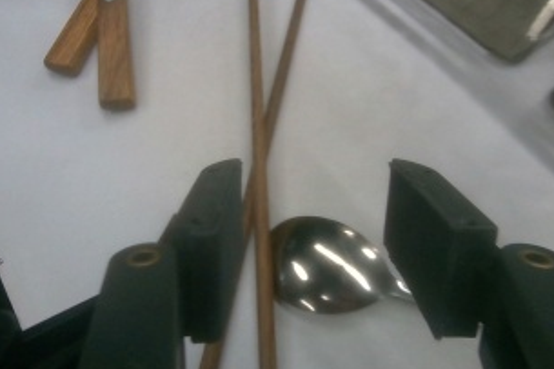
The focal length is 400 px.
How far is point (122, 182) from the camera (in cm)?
17.8
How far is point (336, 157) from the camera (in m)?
0.180
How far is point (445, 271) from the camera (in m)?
0.074
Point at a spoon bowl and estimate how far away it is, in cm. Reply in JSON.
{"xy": [329, 266], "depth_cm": 15.9}
